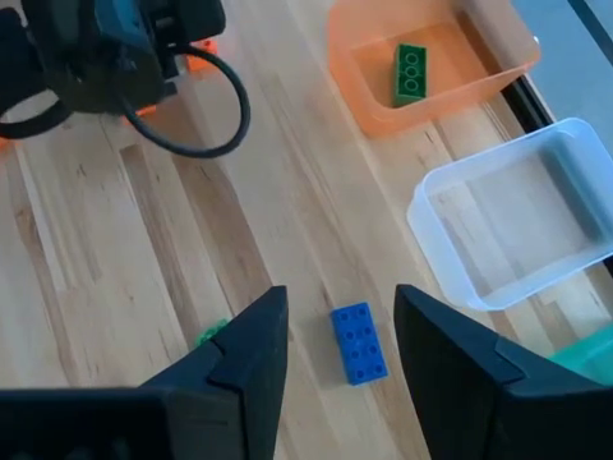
Input: If y coordinates were measured upward from the bottom edge of the photo, which of the blue block at pixel (359,344) or the green block at pixel (409,73) would have the larger y?
Output: the green block
Input: Seen from the camera, would moving leftward make the gripper's sideways miss of the green block at pixel (409,73) worse?
Output: yes
Input: Suppose the green block at pixel (409,73) is slid to the left in the camera's view while the gripper stays still. Relative to the gripper, is the green block at pixel (409,73) moving away from it or toward it?
Output: toward it
